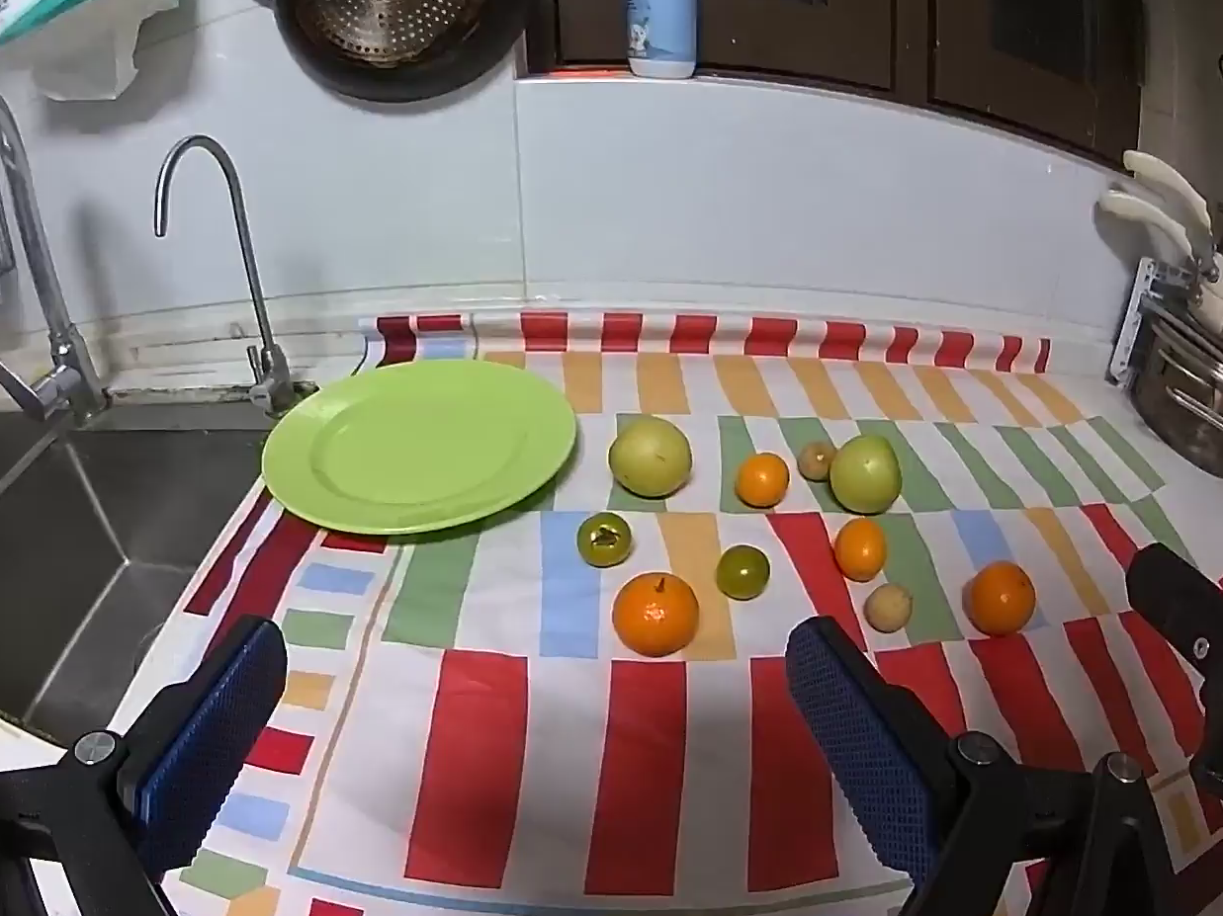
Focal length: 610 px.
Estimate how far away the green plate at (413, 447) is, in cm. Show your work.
Actual size ≈ 21.8 cm
Edges: (262, 472), (575, 420)
Size in the image = √((575 - 262)² + (472 - 420)²) = 317 px
Depth = focal length · actual size / size in the image = 610 · 21.8 / 317 = 41.9 cm
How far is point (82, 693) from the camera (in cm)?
46.9
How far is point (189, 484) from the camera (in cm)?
54.2
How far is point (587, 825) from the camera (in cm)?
20.6
